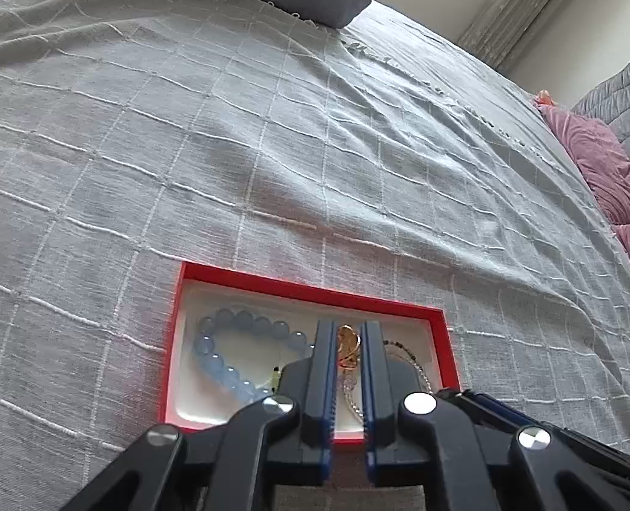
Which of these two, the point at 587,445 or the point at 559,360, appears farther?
the point at 559,360

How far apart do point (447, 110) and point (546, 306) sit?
17.40 inches

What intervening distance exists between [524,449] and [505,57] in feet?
8.845

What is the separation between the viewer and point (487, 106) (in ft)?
2.881

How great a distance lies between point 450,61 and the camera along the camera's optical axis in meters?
1.012

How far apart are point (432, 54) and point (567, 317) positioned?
2.827ft

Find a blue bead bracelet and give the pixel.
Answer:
(214, 360)

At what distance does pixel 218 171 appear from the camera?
32.1cm

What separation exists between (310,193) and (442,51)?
3.442 ft

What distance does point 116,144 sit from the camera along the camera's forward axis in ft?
0.935

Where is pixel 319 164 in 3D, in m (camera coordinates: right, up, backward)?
(0.004, 0.095, -0.385)

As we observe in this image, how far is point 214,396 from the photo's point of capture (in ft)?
0.582

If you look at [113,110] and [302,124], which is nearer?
[113,110]

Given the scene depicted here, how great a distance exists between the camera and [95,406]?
0.175 m

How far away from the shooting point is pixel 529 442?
6.0cm

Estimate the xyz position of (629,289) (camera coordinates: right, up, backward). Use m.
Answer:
(0.694, -0.087, -0.612)

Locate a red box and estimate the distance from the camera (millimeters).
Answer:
[434, 324], 253 millimeters

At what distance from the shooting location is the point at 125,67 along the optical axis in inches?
13.42

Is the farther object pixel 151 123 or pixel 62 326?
pixel 151 123
